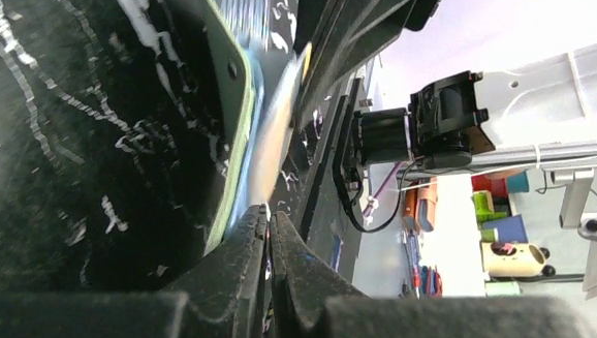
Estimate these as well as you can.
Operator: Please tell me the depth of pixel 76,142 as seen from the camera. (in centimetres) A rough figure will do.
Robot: About 14 centimetres.
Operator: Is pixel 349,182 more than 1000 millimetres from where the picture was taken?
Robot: No.
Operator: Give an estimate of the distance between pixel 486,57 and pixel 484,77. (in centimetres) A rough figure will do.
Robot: About 31 centimetres.
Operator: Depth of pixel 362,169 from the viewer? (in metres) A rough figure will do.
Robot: About 0.51 metres.
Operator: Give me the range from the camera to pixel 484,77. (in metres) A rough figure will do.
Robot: About 0.47 metres.
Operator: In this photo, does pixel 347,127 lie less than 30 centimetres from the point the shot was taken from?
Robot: No.
